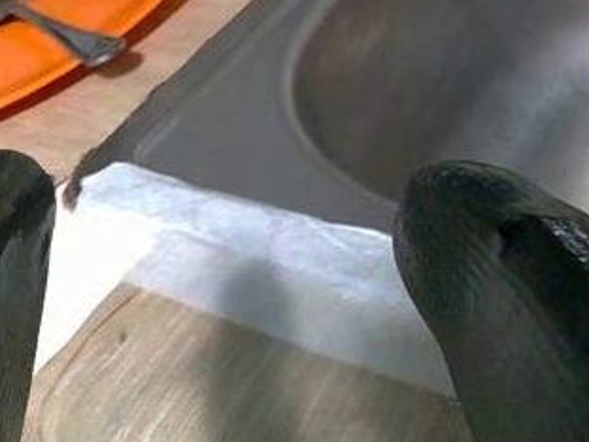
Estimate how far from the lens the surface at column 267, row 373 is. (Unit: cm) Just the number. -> 18.1
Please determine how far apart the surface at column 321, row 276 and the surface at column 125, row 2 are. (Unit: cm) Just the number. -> 22.4
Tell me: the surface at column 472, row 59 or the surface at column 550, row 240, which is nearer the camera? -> surface at column 550, row 240
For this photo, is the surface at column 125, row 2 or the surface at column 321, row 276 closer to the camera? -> surface at column 321, row 276
